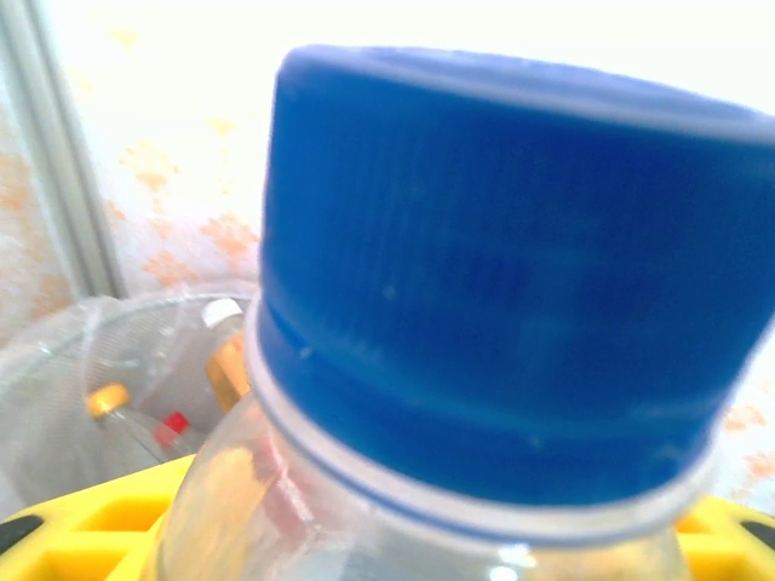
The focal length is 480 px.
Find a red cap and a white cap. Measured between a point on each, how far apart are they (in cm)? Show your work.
Red cap: pixel (177, 424), depth ≈ 43.7 cm
White cap: pixel (220, 314), depth ≈ 41.1 cm
Difference across the image ≈ 11.5 cm
Depth difference = 43.7 - 41.1 = 2.6 cm
Straight-line distance = √(difference across the image² + depth difference²) = √(11.5² + 2.6²) = 11.8 cm
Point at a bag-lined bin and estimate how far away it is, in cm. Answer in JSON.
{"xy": [73, 350], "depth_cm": 35.2}
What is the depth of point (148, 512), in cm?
6.7
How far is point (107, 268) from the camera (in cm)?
49.6
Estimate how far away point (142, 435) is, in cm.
39.8
